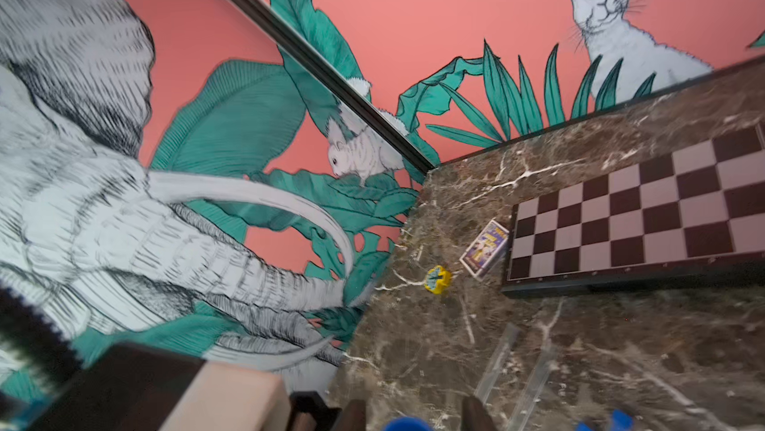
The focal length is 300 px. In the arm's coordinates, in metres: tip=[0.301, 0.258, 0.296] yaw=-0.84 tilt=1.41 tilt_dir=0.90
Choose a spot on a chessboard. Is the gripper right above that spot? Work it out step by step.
Chessboard: pixel (701, 217)
Where the gripper would land: below the image
Offset right in the image ≈ 0.143 m
Offset up in the image ≈ 0.190 m
Image right, in the arm's axes = (cos(yaw), sin(yaw)) = (cos(-0.84), sin(-0.84)) = (0.667, -0.745)
Image up, in the arm's axes = (-sin(yaw), cos(yaw)) = (0.745, 0.667)
Move = offset right × image right + offset up × image up = 0.143 × (0.667, -0.745) + 0.190 × (0.745, 0.667) = (0.237, 0.020) m
Goal = tip + move = (0.301, 0.258) + (0.237, 0.020) = (0.538, 0.278) m
Distance to move = √(0.237² + 0.020²) = 0.238 m
Lined up (within 0.02 m)? 0.238 ≥ 0.02, so no
